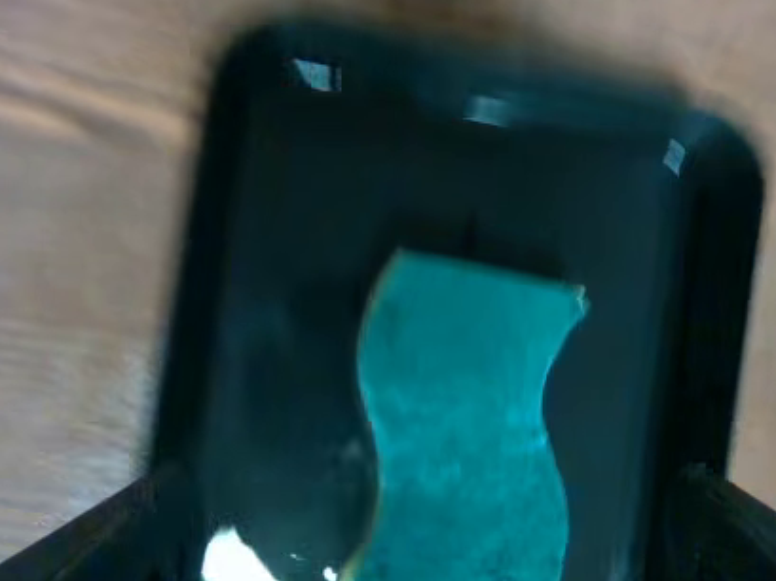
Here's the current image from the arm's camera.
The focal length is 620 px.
Along where the gripper points, the separation between its tips and the green sponge is 101 mm.
The off-center distance of the green sponge from the gripper centerline is 10 mm to the right.
